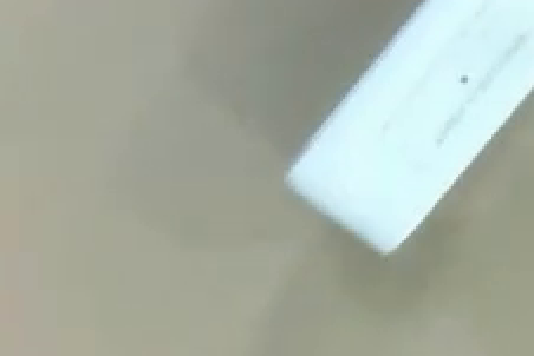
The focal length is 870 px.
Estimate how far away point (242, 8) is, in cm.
36.4
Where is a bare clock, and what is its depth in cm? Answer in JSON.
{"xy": [452, 74], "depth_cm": 29.5}
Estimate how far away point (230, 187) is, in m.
0.372
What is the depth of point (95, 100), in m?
0.368
